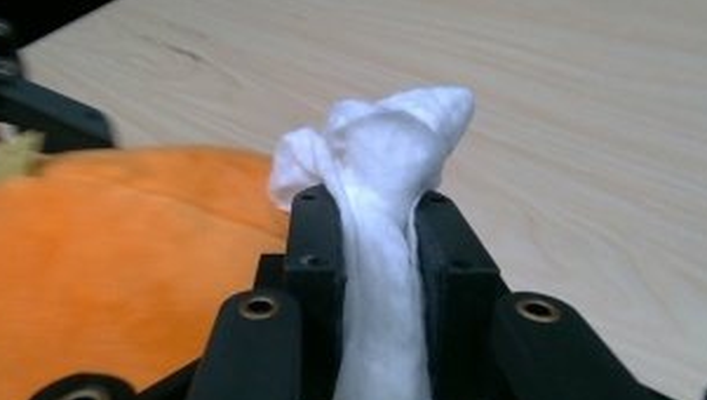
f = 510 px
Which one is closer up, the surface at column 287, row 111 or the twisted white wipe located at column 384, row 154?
The twisted white wipe located at column 384, row 154
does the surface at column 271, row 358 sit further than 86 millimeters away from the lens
No
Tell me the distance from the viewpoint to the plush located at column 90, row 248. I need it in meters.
0.102 meters
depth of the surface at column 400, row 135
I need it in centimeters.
10.4 centimeters
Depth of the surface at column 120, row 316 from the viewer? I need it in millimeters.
94 millimeters
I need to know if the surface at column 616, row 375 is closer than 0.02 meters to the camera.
No
